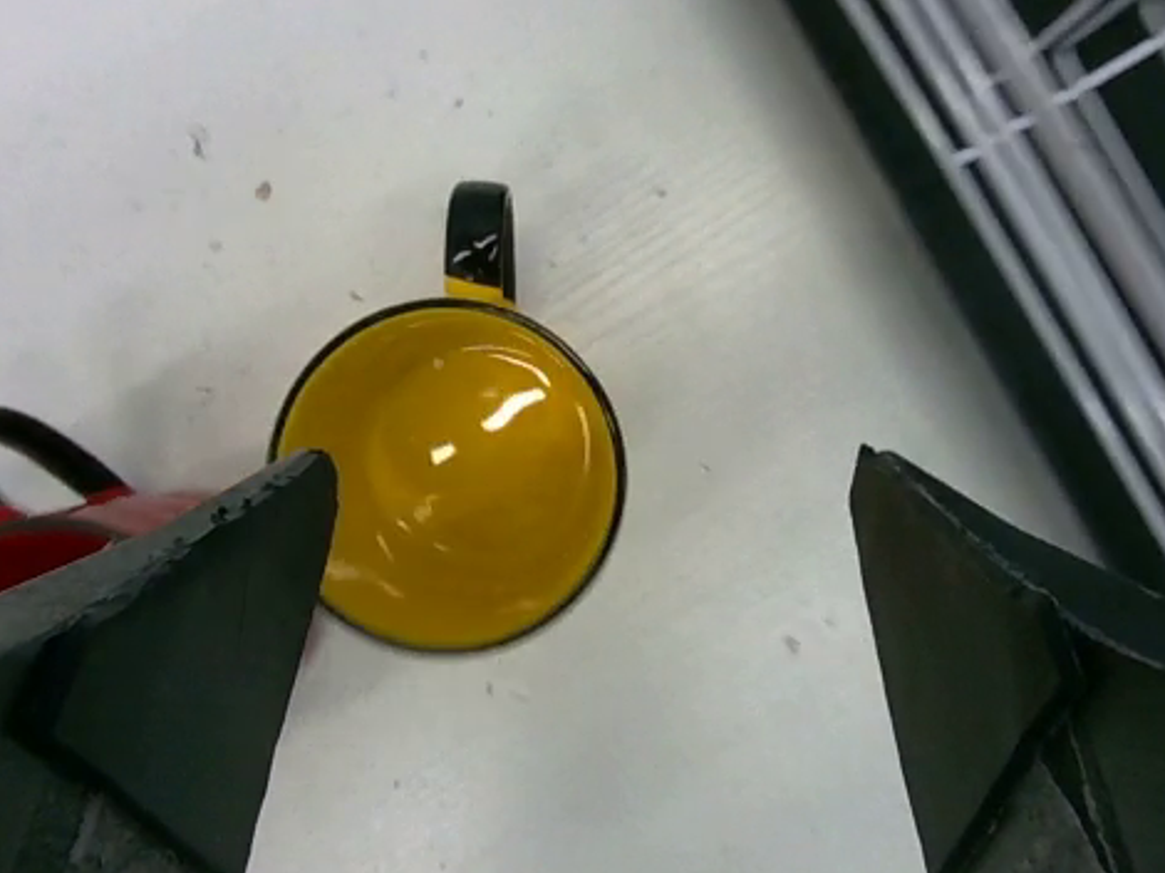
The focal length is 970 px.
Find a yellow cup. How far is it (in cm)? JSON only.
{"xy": [469, 435], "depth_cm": 27.1}
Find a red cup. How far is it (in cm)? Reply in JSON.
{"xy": [8, 546], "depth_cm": 23.8}
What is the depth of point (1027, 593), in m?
0.089
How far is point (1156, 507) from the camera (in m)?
0.267
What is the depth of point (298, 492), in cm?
13.3
